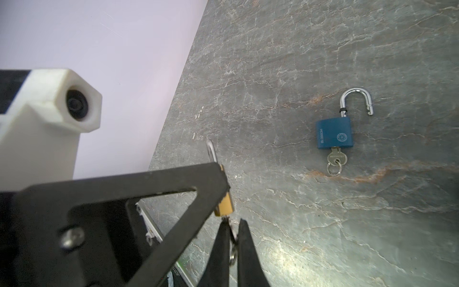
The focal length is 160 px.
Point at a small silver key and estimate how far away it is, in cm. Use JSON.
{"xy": [337, 156], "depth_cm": 19.7}
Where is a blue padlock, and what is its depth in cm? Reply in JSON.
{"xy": [333, 130], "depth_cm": 19.9}
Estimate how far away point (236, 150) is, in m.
0.30
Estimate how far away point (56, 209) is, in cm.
6.2
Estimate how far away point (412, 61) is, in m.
0.18
